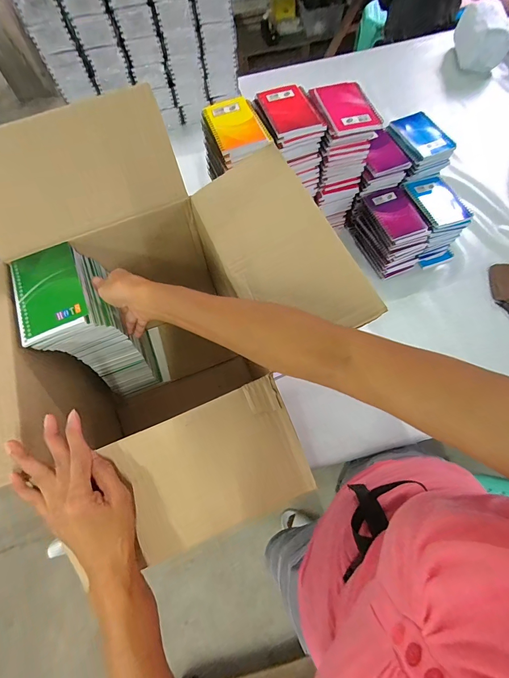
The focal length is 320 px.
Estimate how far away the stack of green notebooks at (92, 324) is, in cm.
56.5
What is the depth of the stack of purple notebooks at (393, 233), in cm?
74.9
